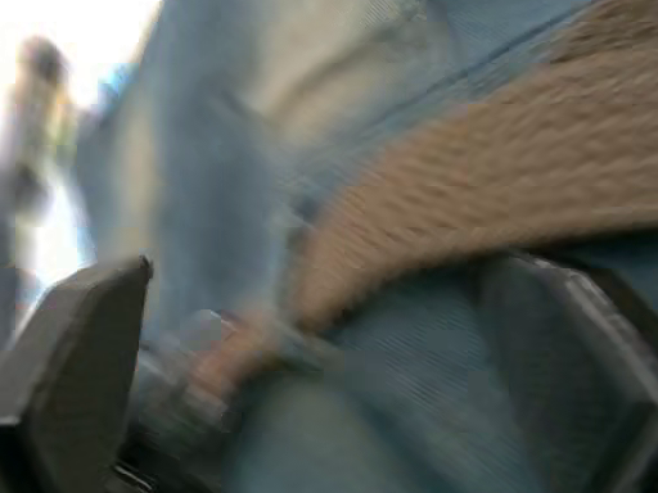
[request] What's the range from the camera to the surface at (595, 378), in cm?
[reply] 6.5 cm.
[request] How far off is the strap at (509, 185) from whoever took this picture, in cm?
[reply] 8.9 cm.
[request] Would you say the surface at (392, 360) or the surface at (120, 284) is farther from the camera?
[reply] The surface at (392, 360).
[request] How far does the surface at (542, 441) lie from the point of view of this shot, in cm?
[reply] 7.8 cm.
